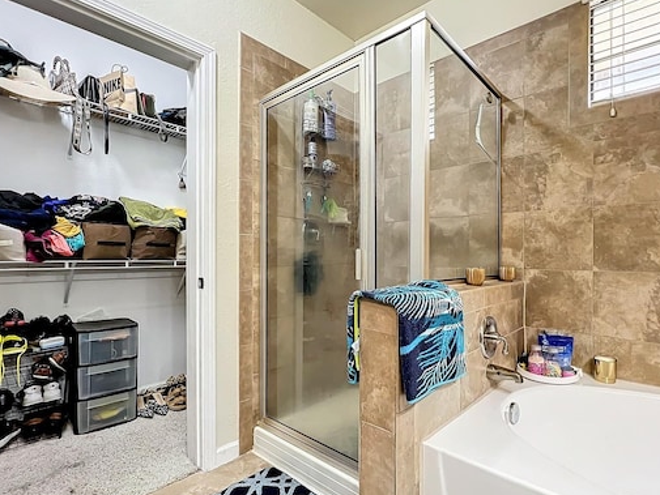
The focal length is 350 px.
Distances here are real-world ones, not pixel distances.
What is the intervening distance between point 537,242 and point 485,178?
1.41 ft

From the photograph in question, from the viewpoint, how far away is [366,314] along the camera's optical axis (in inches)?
39.1

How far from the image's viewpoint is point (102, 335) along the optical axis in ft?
7.58

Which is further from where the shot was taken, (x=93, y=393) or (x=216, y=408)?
(x=93, y=393)

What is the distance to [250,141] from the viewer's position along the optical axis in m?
1.99

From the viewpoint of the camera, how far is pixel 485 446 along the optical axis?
96cm

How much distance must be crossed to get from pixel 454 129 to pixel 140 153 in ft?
7.72

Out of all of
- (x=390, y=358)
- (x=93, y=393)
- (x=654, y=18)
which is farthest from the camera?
(x=93, y=393)

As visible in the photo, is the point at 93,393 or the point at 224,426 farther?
the point at 93,393

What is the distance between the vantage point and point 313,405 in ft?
6.10

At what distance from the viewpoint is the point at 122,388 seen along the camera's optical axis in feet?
7.74

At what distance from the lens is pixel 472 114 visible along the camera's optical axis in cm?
173

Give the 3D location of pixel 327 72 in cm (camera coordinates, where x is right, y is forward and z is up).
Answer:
(0, 175, 84)

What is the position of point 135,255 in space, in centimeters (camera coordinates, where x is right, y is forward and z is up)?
(-130, 254, -6)

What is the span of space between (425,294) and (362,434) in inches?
17.2

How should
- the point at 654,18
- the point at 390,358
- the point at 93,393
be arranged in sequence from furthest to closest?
1. the point at 93,393
2. the point at 654,18
3. the point at 390,358

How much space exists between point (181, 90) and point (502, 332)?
301 centimetres

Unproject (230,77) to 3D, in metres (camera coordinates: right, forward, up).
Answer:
(-0.50, 1.94, 0.88)

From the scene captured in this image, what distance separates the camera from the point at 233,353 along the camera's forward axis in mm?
1910

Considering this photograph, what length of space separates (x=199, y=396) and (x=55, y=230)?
4.41 feet

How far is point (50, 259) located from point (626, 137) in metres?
3.06

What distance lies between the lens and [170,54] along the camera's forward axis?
1773 mm
